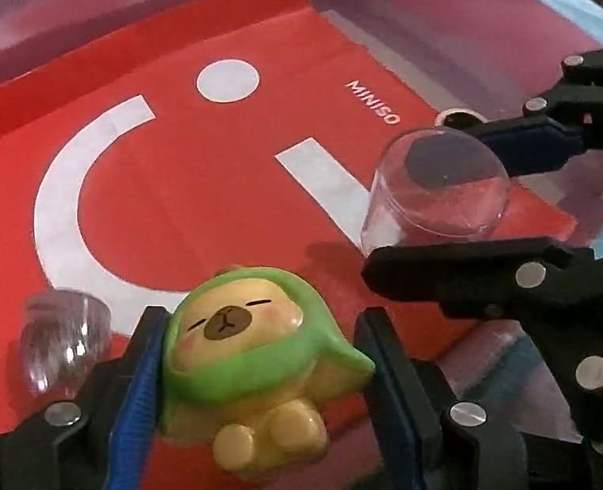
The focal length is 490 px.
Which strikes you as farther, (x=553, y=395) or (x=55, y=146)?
(x=55, y=146)

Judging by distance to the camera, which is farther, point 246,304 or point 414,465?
point 246,304

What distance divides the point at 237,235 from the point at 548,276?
0.400 ft

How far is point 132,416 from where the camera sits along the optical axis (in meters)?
0.080

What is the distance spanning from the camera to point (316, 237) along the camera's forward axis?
0.189 metres

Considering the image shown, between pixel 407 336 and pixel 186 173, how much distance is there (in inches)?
4.46

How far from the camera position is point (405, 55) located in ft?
0.860

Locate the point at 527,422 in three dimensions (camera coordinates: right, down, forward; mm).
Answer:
(71, 56, 133)

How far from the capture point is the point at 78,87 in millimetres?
217

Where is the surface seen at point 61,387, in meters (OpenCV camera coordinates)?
(-0.070, 0.044, 0.128)

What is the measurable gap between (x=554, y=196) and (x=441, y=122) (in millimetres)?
74

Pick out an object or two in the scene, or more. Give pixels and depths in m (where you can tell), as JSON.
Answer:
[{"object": "green hood", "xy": [255, 372], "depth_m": 0.089}, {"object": "clear capsule", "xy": [62, 336]}]

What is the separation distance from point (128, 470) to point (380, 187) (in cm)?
9.2

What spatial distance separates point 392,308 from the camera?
0.172m

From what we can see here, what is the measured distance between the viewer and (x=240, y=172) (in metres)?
0.206

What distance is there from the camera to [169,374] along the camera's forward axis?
0.318 feet

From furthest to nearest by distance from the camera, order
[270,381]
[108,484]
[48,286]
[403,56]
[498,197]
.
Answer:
1. [403,56]
2. [48,286]
3. [498,197]
4. [270,381]
5. [108,484]

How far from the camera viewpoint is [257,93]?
23.3cm
